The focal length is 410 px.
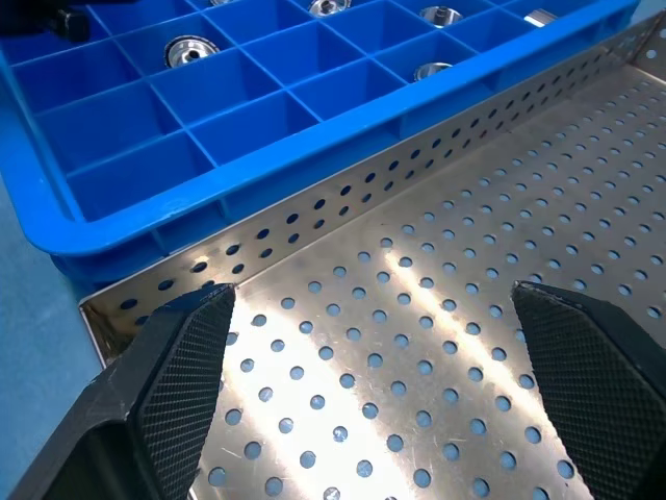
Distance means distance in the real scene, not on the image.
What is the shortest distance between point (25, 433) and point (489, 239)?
0.25 m

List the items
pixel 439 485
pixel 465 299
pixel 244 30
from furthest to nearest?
pixel 244 30 → pixel 465 299 → pixel 439 485

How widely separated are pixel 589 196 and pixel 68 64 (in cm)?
33.2

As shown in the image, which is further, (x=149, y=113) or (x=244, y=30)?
(x=244, y=30)

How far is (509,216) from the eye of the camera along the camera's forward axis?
0.25m

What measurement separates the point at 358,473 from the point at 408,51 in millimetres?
252

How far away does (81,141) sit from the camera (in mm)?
227

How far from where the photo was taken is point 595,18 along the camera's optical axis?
0.27m

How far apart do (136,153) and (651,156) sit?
0.34m

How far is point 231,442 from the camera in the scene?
0.17 meters

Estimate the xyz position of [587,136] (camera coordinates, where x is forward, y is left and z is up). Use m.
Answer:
(0.295, -0.189, 0.082)

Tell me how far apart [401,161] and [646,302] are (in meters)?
0.15

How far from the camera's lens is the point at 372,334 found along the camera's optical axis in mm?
205

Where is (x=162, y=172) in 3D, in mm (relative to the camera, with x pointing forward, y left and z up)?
(218, 88, 42)

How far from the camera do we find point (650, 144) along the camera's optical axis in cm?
29.3

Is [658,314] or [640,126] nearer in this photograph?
[658,314]

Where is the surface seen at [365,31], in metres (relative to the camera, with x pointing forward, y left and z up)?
(0.300, -0.028, 0.161)

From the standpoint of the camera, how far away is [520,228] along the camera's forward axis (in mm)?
247

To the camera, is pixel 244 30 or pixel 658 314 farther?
pixel 244 30

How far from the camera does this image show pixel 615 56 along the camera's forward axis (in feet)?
1.05

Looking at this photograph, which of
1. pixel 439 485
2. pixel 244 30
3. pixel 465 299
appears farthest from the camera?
pixel 244 30

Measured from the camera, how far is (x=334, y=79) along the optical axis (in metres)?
0.25

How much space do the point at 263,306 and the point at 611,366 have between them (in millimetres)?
165
